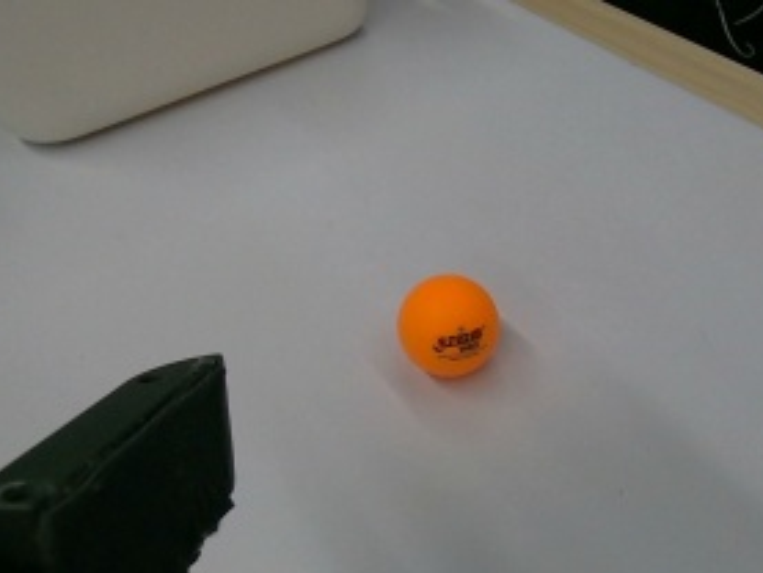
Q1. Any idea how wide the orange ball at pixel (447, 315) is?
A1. about 0.038 m

